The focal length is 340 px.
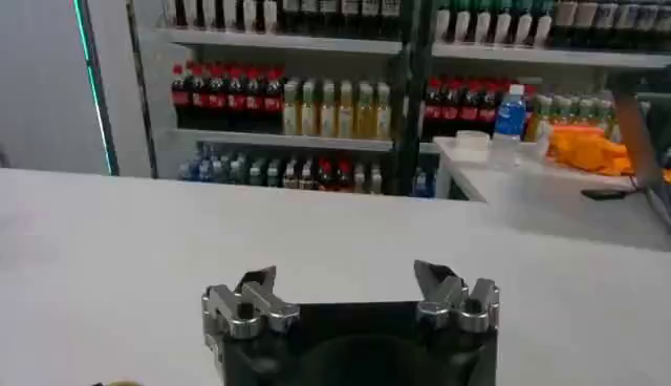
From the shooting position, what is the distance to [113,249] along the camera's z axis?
45.9 cm

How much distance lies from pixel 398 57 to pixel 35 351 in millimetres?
1293

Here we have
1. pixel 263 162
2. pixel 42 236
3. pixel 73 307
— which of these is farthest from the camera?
pixel 263 162

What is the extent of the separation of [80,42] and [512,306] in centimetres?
233.5

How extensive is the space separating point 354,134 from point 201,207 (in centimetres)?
86.4

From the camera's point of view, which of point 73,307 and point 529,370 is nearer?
point 529,370

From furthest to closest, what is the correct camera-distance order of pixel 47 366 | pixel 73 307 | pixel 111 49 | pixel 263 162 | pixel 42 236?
pixel 111 49, pixel 263 162, pixel 42 236, pixel 73 307, pixel 47 366

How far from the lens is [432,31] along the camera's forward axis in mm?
1110

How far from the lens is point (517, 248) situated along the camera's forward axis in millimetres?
514

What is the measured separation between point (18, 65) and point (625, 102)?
2.680 metres

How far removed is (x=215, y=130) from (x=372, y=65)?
0.769 m

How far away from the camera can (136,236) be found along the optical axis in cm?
48.9

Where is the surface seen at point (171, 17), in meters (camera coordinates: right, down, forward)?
(-0.603, -0.654, 1.225)

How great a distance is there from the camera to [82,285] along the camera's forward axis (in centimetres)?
38.9

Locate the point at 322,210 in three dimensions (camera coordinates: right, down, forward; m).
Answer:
(-0.027, 0.020, 0.592)

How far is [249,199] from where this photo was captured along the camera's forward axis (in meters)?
0.612

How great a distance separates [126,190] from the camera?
62.5 centimetres

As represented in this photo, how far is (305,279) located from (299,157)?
3.856ft

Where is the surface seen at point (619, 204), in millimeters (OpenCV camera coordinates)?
(584, 11, 701)

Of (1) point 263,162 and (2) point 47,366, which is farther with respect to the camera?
(1) point 263,162

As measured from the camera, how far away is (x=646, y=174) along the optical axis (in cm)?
65.2

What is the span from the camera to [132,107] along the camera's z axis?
1.920m
